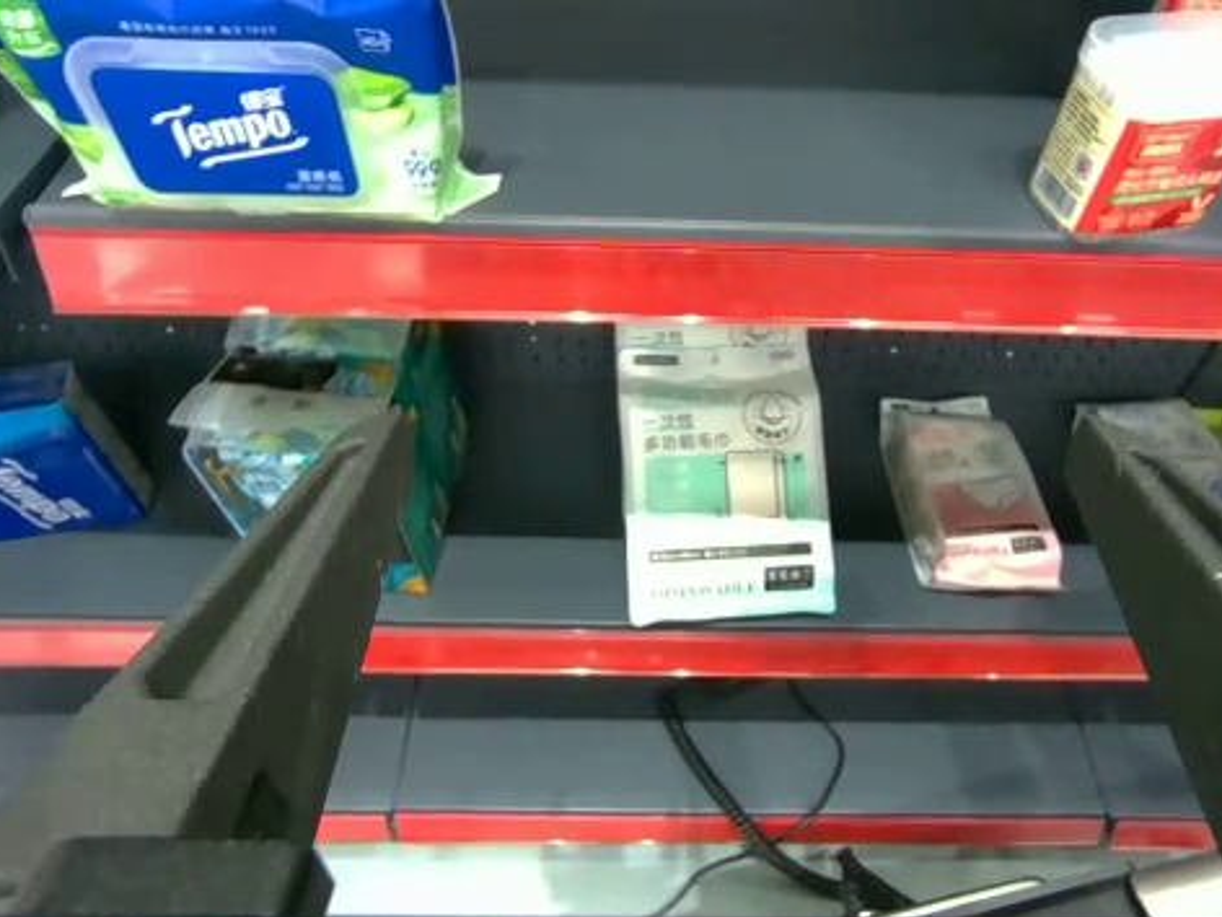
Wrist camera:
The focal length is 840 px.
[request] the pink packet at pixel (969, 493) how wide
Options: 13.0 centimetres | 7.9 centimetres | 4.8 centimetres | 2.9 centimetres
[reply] 13.0 centimetres
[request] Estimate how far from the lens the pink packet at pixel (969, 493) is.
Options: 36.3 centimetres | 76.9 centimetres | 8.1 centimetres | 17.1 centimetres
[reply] 76.9 centimetres
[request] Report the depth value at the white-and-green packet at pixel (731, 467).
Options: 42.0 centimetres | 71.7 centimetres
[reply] 71.7 centimetres
